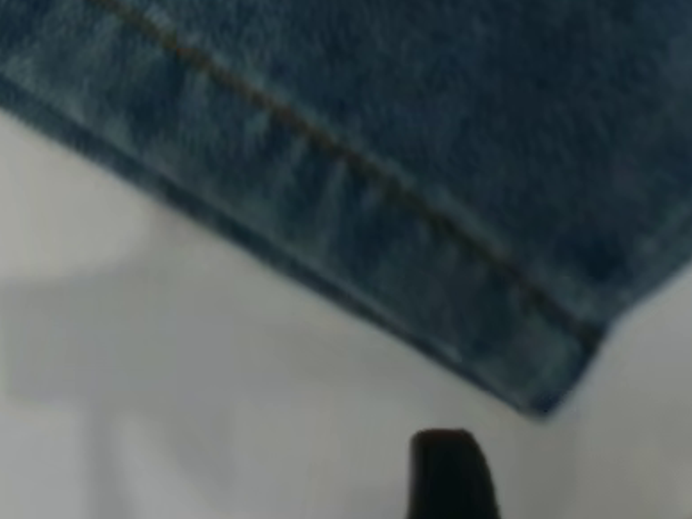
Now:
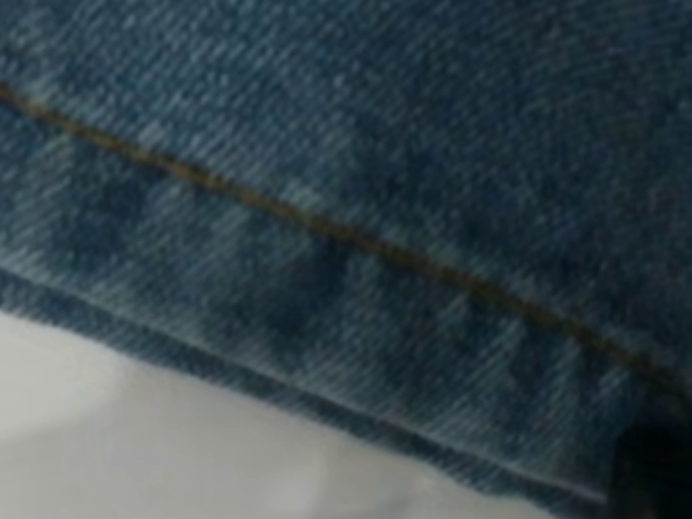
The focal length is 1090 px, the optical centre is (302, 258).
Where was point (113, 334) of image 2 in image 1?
[184, 200]
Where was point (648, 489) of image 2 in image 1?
on the gripper
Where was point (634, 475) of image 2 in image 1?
on the gripper
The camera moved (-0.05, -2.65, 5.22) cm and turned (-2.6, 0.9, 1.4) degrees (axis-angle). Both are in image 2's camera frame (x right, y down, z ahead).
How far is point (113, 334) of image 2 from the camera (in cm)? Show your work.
Same point in image 1: (184, 200)
Lens distortion: small
Without the rotation = (184, 200) rotated by (2.6, -0.9, -1.4) degrees = (164, 153)
Parallax in y = 153 - 334 = -181 px
Pixels from centre = 153 - 258 = -105 px
Depth = (focal length * move down - pixels from centre * move ahead) / parallax = (1090 * (-2.65) - (-105) * 5.22) / (-181) = (-2888.5 - (-548.1)) / (-181) = -2340.4 / (-181) = 12.9 cm
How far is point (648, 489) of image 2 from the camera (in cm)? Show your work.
Same point in image 1: it moves with the camera, so can't triangulate
Depth by eye ~ 11.2 cm
